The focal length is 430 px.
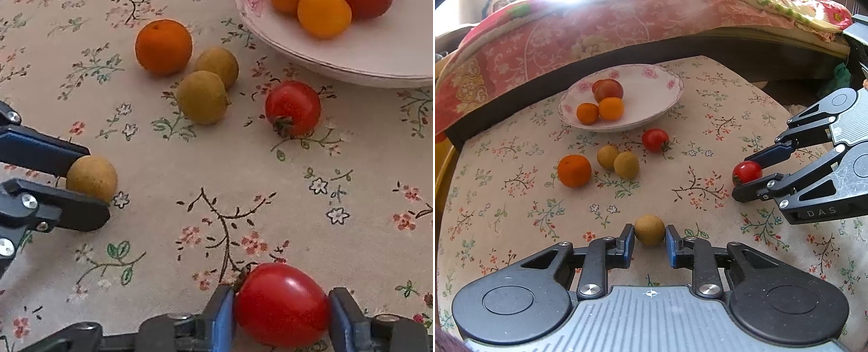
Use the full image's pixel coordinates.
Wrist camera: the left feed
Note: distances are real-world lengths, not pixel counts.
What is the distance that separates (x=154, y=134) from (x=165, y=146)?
0.012 meters

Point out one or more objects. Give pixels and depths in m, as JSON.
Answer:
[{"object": "red tomato", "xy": [281, 305], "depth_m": 0.129}]

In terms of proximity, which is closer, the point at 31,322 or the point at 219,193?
the point at 31,322

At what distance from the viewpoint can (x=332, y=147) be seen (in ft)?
0.711

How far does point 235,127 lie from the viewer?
0.234 m

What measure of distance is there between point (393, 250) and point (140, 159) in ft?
0.441

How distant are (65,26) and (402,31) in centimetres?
25.6

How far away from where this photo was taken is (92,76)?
0.278m

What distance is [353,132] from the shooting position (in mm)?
221

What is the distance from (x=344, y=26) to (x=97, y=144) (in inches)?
6.42

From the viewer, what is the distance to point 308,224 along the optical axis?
0.628 ft

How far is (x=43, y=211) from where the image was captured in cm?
16.5

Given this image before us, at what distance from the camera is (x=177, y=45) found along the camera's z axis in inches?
9.91

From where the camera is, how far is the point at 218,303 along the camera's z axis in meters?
0.121

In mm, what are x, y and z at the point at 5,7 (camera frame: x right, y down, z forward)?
(-209, -162, 363)

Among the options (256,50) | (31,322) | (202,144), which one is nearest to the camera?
(31,322)

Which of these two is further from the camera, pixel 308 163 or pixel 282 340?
pixel 308 163

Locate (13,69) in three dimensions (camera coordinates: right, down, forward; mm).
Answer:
(-156, -81, 298)
